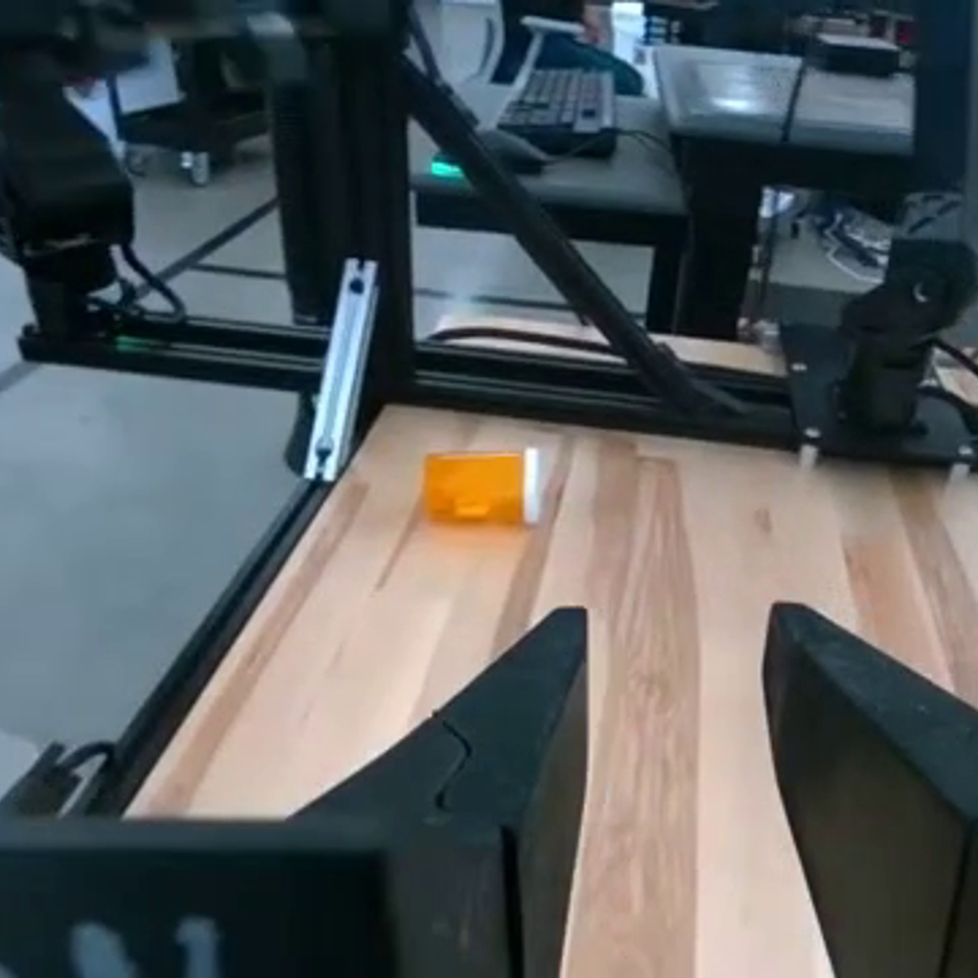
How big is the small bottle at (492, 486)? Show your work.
True size: about 6.9 cm
Endpoints: (425, 486), (539, 486)
Size in pixels = 539 - 425 = 114 px
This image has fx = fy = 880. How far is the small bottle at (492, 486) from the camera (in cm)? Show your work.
Depth = focal length * true size / size in pixels = 880 * 6.9 / 114 = 53.3 cm
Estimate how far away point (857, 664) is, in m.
0.087
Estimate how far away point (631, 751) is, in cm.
40.0
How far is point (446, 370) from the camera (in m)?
0.682
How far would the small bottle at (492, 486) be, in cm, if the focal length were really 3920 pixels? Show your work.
Depth = focal length * true size / size in pixels = 3920 * 6.9 / 114 = 237.3 cm
